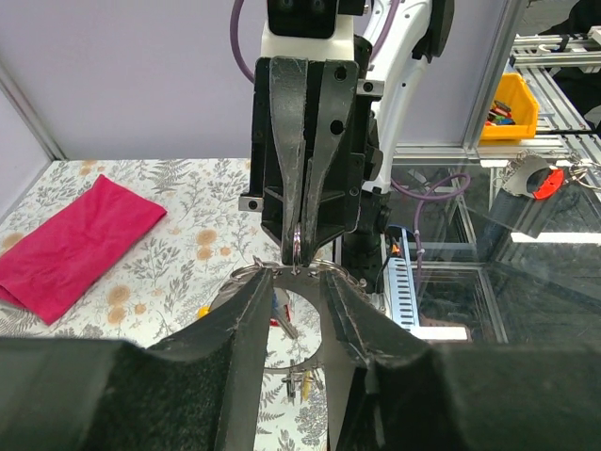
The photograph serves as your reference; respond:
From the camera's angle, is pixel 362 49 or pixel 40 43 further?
pixel 40 43

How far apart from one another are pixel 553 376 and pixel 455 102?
84.5 cm

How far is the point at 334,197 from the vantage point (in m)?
0.220

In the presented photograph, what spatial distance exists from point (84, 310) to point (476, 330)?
24.88 inches

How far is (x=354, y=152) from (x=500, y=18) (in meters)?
0.603

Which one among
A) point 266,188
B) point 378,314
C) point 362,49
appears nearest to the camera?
point 378,314

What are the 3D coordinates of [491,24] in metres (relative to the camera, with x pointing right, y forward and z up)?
(0.343, 0.655, 0.361)

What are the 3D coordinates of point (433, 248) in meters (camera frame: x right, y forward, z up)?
(0.239, 0.653, -0.041)

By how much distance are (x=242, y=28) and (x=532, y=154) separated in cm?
65.6

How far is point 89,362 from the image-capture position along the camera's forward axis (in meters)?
0.032

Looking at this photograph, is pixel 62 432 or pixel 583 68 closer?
pixel 62 432

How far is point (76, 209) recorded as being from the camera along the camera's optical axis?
761 mm

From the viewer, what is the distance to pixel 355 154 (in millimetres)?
224

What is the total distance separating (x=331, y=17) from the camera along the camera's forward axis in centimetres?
20.9

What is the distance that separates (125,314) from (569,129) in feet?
3.401

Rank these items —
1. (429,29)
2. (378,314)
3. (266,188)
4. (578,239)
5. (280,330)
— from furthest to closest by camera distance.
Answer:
(578,239)
(280,330)
(429,29)
(266,188)
(378,314)

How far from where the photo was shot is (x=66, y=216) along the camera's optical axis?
0.749 m

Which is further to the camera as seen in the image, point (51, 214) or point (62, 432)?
point (51, 214)

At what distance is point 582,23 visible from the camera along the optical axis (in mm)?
1232

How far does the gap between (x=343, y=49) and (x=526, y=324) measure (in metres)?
0.517

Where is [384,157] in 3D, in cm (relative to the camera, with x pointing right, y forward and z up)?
(11.9, 51.8, 9.6)

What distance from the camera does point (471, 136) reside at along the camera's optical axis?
807 millimetres

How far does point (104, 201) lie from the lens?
2.537ft
